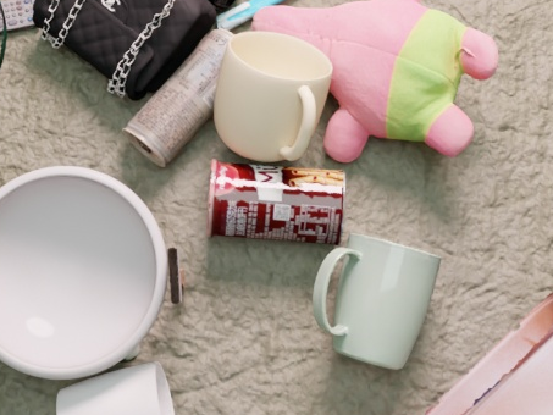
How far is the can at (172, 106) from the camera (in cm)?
105.5
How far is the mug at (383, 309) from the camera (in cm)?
97.0
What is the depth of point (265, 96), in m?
0.954
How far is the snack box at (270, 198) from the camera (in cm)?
101.2
